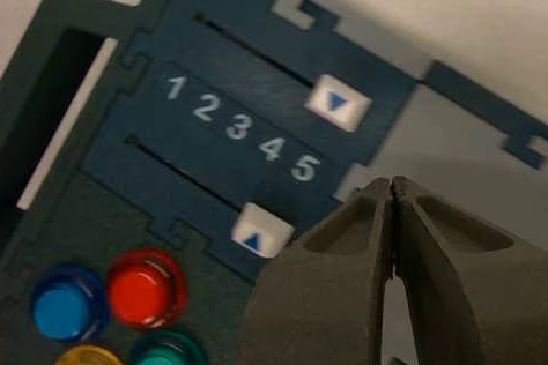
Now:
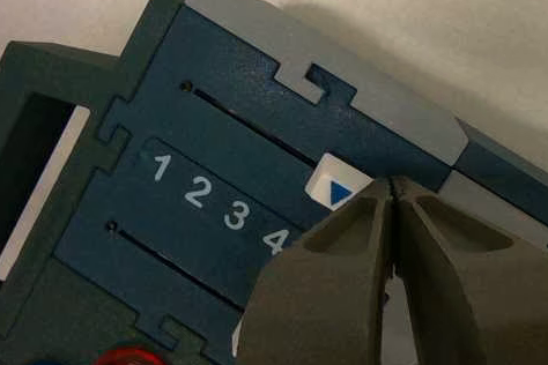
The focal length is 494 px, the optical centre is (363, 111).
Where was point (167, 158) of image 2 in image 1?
[181, 79]
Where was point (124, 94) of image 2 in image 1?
[146, 26]
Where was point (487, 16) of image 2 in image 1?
out of view
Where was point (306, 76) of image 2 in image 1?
[300, 8]
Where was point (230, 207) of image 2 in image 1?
[233, 120]
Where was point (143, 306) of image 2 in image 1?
[156, 211]
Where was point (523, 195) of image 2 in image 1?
[479, 104]
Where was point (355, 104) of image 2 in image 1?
[339, 30]
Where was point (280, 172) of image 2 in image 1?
[278, 89]
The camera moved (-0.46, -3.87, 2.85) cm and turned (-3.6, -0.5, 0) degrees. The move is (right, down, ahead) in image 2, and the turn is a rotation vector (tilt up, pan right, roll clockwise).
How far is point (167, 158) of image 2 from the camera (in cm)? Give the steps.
Match in image 1: (181, 79)
Lens distortion: small
Corrected for the turn = (181, 79) rotated by (3.6, 0.5, 0) degrees = (185, 48)
Shift in y = 48 - 158 = -110 px
Pixels from centre = 48 - 111 = -63 px
Depth = (focal length × move down - pixels from centre × move ahead) / shift = (494 × (-3.87) - (-63) × 2.85) / (-110) = (-1911.78 - (-179.55)) / (-110) = -1732.23 / (-110) = 15.7 cm
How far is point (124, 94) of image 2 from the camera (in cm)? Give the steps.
Match in image 1: (146, 26)
Lens distortion: small
Corrected for the turn = (146, 26) rotated by (3.6, 0.5, 0) degrees = (148, -6)
Shift in y = -6 - 94 = -100 px
Pixels from centre = -6 - 111 = -117 px
Depth = (focal length × move down - pixels from centre × move ahead) / shift = (494 × (-3.87) - (-117) × 2.85) / (-100) = (-1911.78 - (-333.45)) / (-100) = -1578.33 / (-100) = 15.8 cm
